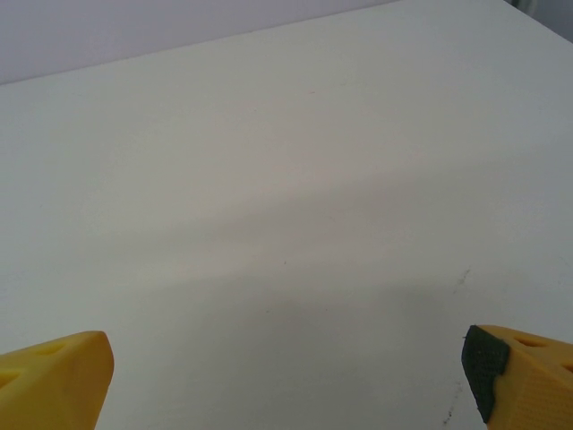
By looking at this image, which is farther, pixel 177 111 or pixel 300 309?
pixel 177 111

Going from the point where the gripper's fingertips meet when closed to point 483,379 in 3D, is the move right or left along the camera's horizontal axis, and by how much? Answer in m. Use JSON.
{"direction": "right", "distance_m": 0.048}

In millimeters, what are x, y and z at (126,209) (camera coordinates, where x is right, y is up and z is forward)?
(-108, 4, 232)

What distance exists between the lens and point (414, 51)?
0.314 meters

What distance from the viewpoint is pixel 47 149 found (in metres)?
0.293

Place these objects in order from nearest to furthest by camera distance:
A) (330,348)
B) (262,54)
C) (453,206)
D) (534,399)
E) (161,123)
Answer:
1. (534,399)
2. (330,348)
3. (453,206)
4. (161,123)
5. (262,54)

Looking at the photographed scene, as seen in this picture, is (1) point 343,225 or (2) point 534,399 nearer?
(2) point 534,399

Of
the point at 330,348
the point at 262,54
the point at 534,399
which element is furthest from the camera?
the point at 262,54

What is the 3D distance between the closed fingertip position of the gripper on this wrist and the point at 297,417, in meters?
0.064

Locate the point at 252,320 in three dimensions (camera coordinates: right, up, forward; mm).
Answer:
(-17, -51, 169)

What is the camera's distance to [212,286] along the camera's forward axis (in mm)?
184

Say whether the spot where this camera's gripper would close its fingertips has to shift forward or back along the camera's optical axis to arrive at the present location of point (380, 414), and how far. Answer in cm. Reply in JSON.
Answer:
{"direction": "forward", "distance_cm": 4.2}

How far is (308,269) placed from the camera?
0.183 meters

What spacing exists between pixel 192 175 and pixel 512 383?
214 millimetres

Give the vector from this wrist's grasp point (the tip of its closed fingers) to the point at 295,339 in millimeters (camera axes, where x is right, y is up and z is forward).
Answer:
(2, -22, 66)

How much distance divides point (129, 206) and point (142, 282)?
6.5cm

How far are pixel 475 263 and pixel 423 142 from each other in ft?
0.313

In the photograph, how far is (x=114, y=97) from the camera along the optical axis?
1.104ft

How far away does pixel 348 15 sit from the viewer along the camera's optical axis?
0.383 metres

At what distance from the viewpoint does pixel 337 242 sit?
19.1 cm

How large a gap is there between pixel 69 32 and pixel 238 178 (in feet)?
0.979

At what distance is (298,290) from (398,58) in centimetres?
24.0

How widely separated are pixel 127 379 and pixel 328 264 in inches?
4.29

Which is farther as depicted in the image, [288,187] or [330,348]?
[288,187]

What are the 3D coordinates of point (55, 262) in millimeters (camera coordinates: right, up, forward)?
(-141, -29, 210)

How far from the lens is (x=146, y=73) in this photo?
36.2 centimetres

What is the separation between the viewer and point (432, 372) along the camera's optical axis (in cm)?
14.3
